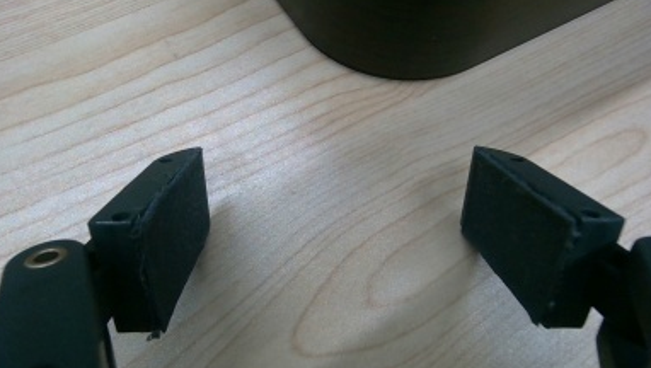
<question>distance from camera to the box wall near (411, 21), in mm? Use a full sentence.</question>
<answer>In camera coordinates, the box wall near (411, 21) has a depth of 102 millimeters.</answer>
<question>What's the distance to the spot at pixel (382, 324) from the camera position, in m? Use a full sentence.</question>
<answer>Looking through the camera, the spot at pixel (382, 324) is about 0.09 meters away.</answer>
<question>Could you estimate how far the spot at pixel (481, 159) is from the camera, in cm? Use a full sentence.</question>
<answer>Relative to the camera, the spot at pixel (481, 159) sits at a depth of 9 centimeters.</answer>
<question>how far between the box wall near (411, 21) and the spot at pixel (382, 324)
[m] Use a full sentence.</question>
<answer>A string stretched from the box wall near (411, 21) to the spot at pixel (382, 324) would measure 0.08 meters.</answer>
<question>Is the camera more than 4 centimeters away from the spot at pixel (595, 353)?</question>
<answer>Yes.</answer>
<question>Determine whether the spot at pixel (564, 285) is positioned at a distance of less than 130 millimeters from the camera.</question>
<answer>Yes.</answer>
